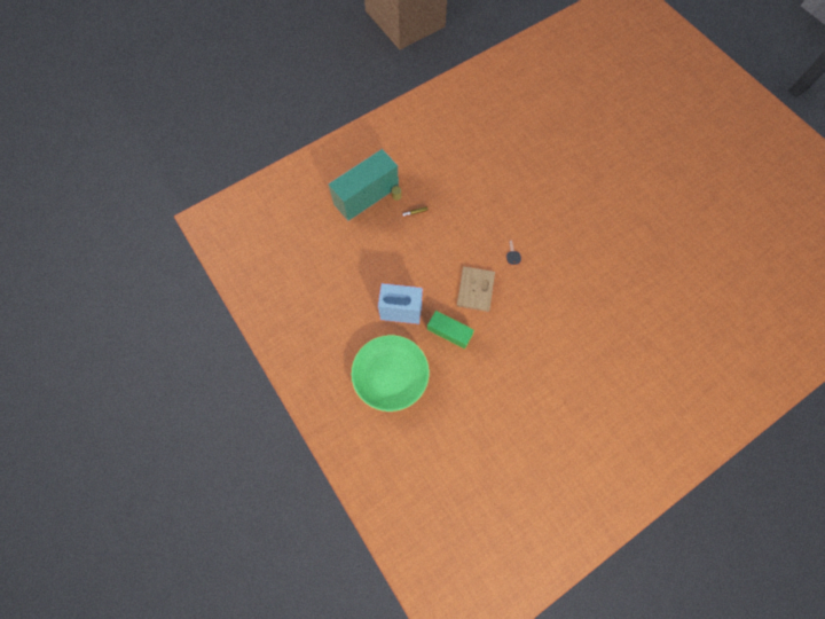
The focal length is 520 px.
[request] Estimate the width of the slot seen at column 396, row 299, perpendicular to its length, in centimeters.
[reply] 2
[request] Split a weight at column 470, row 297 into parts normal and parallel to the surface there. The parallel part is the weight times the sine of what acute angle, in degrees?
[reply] 1
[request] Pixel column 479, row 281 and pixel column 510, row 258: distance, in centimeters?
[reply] 8
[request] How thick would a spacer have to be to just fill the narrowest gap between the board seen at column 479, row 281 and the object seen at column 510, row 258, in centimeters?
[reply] 3
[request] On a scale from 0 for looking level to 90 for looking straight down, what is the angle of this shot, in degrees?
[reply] 69
